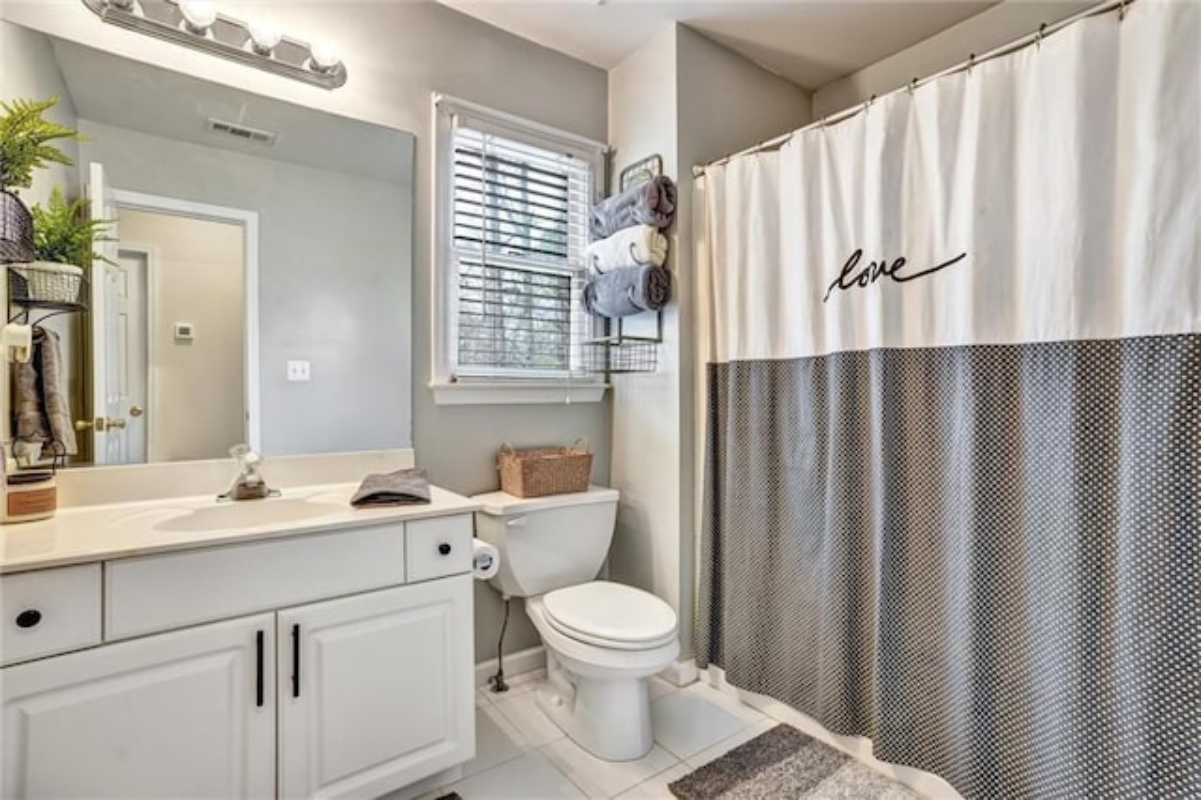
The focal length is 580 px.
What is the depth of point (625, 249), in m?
2.105
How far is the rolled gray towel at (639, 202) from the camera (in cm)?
207.0
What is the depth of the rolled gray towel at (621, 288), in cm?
209.2
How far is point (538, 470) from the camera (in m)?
2.074
